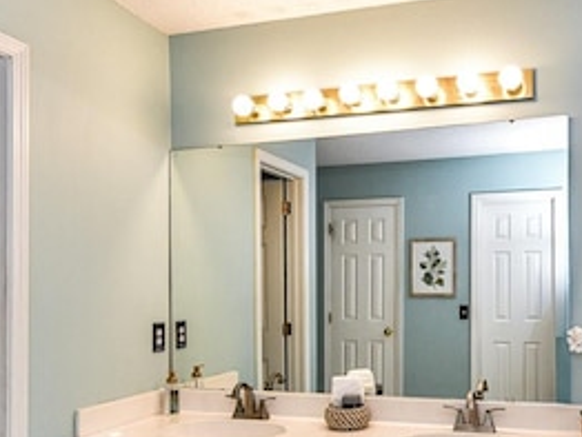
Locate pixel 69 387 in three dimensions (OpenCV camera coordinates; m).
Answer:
(-0.75, 0.59, 2.45)

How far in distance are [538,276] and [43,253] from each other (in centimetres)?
170

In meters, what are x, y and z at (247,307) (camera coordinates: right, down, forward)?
(-0.17, 0.38, 2.91)

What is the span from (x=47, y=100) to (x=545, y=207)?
1758 mm

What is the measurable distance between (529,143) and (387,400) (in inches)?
43.2

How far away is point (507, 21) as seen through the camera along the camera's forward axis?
8.43 ft

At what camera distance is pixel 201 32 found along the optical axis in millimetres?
3107

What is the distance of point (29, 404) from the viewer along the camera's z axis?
2268mm

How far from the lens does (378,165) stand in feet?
8.95

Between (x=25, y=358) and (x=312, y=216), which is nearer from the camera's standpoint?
(x=25, y=358)

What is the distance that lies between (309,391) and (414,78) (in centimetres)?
130

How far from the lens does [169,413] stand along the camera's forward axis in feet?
9.42

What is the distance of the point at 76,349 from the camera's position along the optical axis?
8.17 feet

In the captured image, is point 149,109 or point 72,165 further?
point 149,109

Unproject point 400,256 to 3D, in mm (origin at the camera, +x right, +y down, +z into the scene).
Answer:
(431, 151, 2631)

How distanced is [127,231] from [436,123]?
127 centimetres

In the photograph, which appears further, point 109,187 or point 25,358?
point 109,187

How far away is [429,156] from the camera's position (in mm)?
2630

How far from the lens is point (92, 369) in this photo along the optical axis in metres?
2.56

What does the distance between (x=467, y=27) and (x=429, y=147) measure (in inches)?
18.4

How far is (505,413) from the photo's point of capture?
7.83 feet
